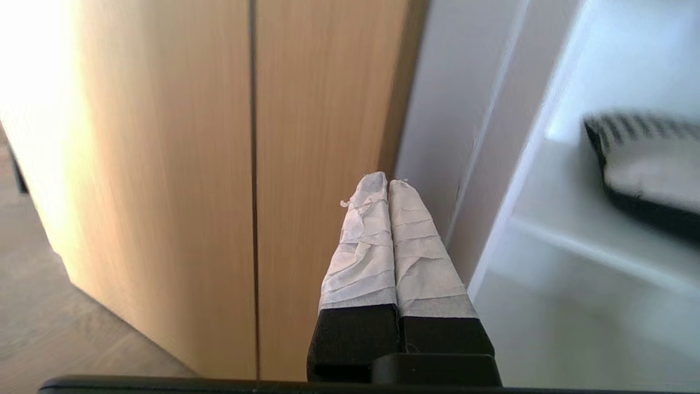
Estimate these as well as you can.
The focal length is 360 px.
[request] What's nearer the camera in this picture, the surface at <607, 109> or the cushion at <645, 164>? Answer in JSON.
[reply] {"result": "cushion at <645, 164>"}
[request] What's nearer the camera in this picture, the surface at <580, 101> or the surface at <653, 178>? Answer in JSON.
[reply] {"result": "surface at <653, 178>"}
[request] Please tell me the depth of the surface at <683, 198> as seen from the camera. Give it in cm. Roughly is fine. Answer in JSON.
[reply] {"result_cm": 49}
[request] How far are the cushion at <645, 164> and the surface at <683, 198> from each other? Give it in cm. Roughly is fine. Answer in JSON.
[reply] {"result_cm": 7}
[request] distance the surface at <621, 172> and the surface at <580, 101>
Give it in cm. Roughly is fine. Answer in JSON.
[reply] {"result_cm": 29}
